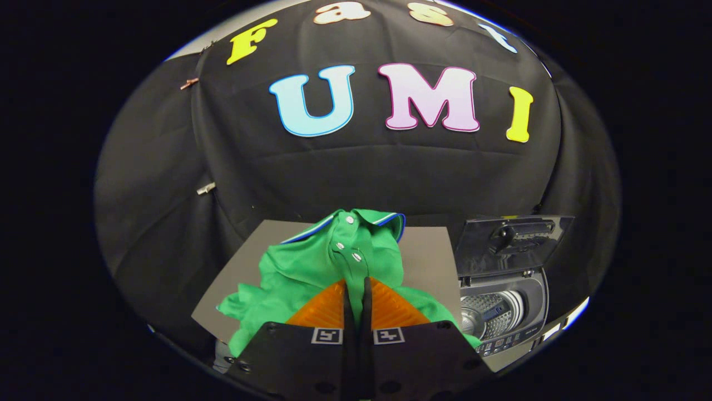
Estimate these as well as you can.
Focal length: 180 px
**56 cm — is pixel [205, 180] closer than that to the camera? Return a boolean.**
false

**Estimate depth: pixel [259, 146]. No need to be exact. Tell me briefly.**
Its depth is about 70 cm.

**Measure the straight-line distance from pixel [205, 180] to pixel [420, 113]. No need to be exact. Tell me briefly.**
I get 110 cm.

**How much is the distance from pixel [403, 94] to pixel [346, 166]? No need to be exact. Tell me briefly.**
Straight line: 41 cm.

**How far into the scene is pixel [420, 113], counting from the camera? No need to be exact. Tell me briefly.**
Its depth is about 57 cm.

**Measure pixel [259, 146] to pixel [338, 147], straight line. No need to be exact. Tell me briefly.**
I'd say 38 cm.

